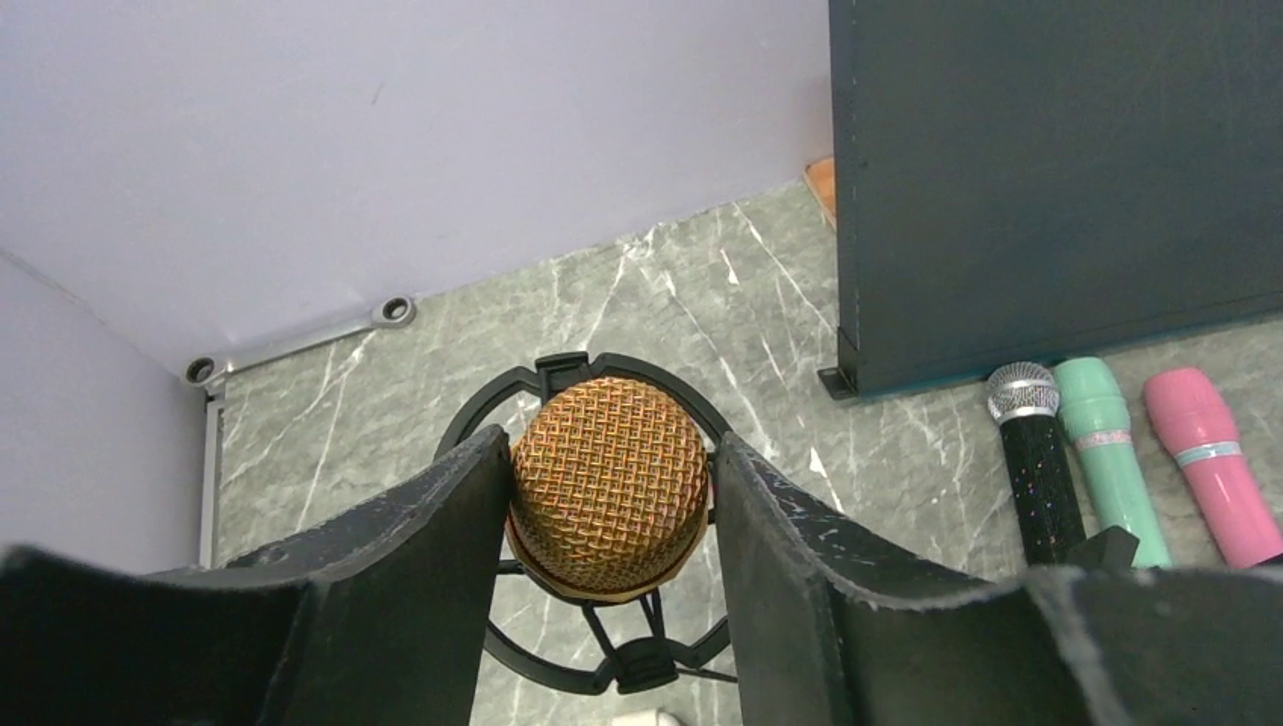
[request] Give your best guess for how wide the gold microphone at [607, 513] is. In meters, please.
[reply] 0.040 meters
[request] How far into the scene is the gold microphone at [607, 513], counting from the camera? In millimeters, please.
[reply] 131 millimeters
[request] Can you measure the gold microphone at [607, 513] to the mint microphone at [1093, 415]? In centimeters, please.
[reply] 48.0 centimeters
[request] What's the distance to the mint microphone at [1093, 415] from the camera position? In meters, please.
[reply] 0.472 meters
